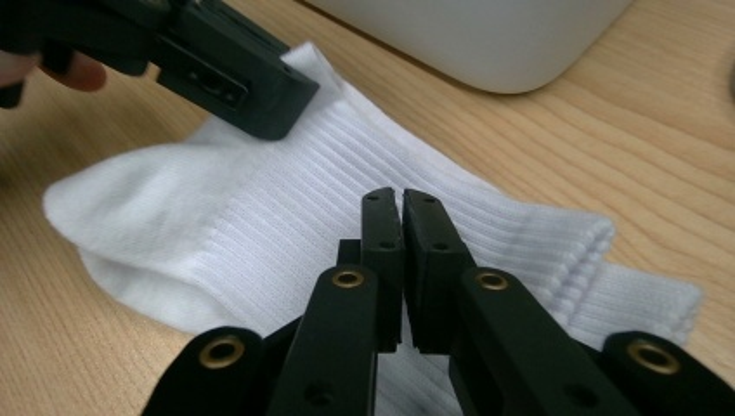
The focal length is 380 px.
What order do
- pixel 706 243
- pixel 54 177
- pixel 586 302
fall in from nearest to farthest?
pixel 586 302, pixel 706 243, pixel 54 177

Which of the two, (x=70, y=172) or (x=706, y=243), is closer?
(x=706, y=243)

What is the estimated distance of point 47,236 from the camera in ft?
0.468

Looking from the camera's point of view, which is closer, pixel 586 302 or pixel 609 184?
pixel 586 302

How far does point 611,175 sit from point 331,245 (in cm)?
10.6

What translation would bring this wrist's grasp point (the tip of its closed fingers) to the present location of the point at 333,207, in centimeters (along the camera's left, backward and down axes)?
(2.0, -1.7, -0.7)

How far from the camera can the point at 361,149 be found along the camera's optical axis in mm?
137

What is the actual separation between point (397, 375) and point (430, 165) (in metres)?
0.073

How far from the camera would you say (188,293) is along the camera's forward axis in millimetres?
111

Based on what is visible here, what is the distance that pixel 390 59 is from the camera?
0.178m

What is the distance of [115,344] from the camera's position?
121 mm

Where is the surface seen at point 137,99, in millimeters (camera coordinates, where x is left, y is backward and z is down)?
(108, -176, -51)

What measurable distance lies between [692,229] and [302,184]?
0.134 m

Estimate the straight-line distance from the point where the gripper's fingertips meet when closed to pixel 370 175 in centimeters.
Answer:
3.0

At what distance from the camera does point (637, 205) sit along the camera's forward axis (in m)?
0.132

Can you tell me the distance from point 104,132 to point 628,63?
0.235 m

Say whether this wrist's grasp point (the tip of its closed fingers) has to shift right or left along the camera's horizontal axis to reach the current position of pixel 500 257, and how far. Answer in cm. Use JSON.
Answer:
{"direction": "right", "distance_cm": 3.2}

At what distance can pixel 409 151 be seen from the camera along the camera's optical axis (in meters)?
0.139

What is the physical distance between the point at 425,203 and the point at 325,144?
0.058m

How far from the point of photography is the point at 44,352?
12.2 cm

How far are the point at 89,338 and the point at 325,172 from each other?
0.312 feet

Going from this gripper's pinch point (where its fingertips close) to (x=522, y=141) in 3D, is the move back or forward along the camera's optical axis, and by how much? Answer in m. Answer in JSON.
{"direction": "forward", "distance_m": 0.037}

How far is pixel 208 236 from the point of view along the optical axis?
0.125 metres

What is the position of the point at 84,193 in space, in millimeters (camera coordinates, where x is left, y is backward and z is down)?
(90, -120, -5)

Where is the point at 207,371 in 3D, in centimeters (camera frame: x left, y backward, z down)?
(2.2, -5.3, 2.3)

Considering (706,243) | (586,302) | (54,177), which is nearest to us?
(586,302)

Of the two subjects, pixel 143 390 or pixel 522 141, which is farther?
pixel 522 141
